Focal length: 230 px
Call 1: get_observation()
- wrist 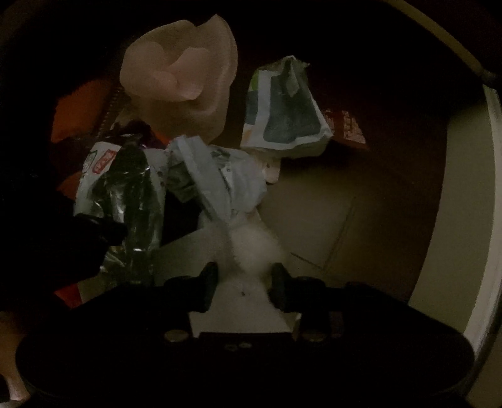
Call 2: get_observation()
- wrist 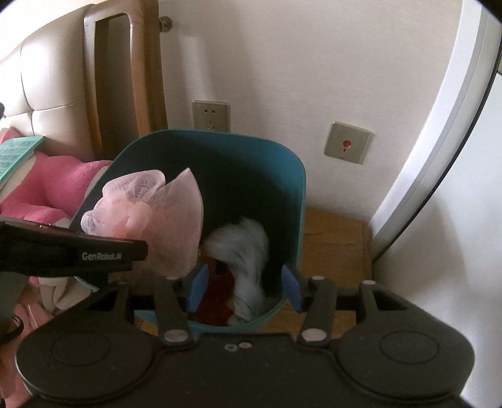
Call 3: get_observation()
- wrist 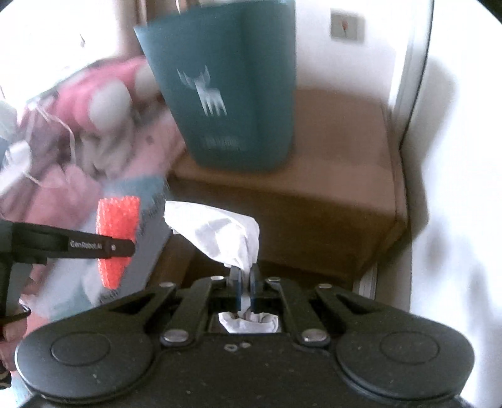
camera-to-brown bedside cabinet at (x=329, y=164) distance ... 39 cm
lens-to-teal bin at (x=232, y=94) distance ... 27 cm
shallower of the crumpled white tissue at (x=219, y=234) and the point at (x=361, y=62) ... The crumpled white tissue at (x=219, y=234)
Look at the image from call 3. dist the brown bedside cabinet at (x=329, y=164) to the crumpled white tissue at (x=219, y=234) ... 32 cm
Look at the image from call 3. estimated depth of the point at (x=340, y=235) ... 45 cm
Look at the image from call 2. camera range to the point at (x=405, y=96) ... 30 cm
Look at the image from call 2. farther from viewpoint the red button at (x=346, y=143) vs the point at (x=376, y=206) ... The point at (x=376, y=206)
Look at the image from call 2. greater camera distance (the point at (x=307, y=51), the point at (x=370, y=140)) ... The point at (x=370, y=140)
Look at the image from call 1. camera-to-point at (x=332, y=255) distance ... 20 cm
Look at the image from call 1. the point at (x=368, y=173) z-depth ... 20 cm
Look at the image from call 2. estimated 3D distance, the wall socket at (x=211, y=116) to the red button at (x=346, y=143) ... 29 cm
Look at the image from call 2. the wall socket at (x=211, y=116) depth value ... 45 cm
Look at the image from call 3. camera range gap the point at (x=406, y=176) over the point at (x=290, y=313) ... 40 cm
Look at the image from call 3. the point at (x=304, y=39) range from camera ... 45 cm
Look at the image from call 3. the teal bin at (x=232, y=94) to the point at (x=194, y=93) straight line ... 6 cm
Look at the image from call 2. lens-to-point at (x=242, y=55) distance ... 34 cm
